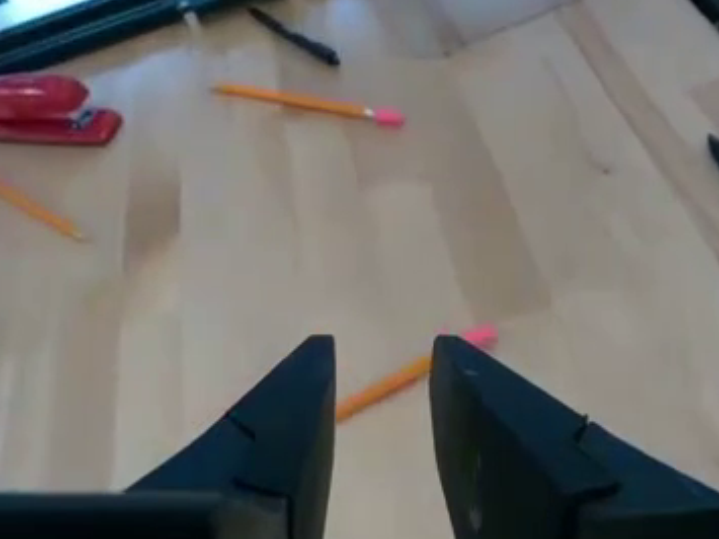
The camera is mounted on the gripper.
> Please say distance from gripper finger tip until the pencil at pixel (381, 388). (in cm) Number only.
27.7
